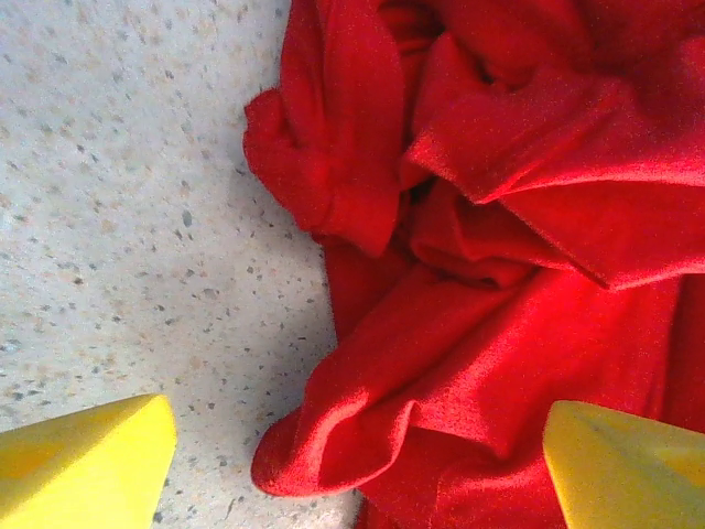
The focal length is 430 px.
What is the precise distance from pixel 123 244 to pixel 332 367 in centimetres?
8.5

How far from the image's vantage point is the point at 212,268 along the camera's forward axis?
0.158 m

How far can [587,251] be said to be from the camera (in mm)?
109

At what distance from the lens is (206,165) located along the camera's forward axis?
159 mm

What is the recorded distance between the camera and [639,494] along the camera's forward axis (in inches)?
2.54

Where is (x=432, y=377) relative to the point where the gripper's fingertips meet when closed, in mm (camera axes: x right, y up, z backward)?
(21, 2, -28)

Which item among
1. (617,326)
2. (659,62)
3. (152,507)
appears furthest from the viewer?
(617,326)

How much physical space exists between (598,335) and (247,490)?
13.6 cm

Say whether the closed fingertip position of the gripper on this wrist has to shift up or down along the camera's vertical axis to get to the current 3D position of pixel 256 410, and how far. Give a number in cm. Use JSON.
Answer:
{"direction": "down", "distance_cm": 2.1}

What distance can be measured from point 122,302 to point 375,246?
0.294ft

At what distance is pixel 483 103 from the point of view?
4.41 inches

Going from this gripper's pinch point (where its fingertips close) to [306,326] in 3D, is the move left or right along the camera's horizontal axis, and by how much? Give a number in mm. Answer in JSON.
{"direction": "left", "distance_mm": 19}

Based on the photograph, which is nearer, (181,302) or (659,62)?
(659,62)

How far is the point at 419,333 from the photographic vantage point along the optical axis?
0.125 metres

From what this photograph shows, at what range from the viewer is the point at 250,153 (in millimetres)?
133

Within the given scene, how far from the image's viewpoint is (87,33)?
0.148 m

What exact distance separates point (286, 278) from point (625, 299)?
12.1cm

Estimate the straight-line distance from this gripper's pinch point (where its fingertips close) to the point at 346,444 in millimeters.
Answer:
44

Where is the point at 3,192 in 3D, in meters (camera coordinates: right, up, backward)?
(-0.113, 0.023, -0.137)

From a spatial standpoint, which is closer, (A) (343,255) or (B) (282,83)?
(B) (282,83)

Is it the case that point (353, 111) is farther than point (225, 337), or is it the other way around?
point (225, 337)

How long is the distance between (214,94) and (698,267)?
0.536 ft

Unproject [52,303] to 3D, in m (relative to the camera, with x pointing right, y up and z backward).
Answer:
(-0.099, -0.013, -0.140)

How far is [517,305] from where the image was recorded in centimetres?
12.6

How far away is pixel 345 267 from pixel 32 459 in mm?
112

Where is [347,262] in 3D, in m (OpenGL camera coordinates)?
(-0.002, 0.000, -0.166)

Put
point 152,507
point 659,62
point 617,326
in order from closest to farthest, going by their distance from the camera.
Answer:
point 152,507
point 659,62
point 617,326
